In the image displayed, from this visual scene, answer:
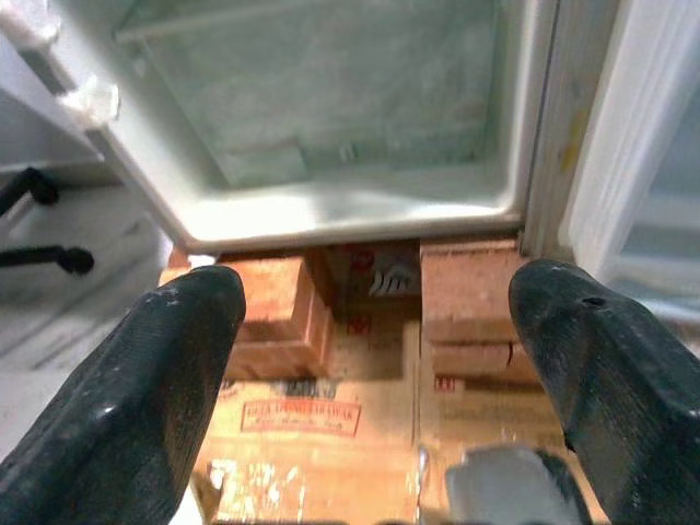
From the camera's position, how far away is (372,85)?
482 mm

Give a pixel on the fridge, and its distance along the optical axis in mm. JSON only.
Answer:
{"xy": [329, 121], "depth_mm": 522}

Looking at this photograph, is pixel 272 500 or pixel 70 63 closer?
pixel 70 63

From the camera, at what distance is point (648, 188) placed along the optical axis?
281 millimetres

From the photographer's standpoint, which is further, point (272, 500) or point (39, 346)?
point (39, 346)

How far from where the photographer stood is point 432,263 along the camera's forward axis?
1.777 ft

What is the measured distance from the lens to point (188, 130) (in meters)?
0.540

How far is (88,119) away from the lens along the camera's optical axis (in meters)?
0.420

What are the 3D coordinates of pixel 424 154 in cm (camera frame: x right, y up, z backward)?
(8.9, 13.4, -55.3)

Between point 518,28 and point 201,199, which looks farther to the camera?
point 201,199

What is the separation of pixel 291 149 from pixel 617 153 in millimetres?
372

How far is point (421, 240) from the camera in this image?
55.8 cm

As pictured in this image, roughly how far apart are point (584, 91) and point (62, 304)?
3.207 ft

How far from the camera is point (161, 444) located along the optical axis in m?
0.063

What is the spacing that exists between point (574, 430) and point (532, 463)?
0.767ft

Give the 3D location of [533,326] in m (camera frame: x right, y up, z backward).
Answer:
(0.037, -0.013, -0.091)

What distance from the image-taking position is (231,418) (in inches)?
26.88

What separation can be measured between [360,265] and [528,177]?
0.409 meters
